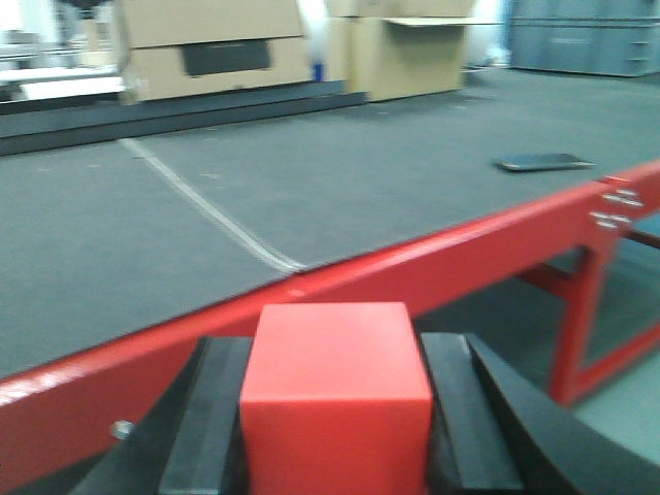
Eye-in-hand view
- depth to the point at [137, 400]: 49.2 centimeters
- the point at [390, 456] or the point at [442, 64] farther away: the point at [442, 64]
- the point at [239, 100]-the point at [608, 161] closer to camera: the point at [608, 161]
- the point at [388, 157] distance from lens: 107.6 centimeters
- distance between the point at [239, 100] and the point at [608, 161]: 93.5 centimeters
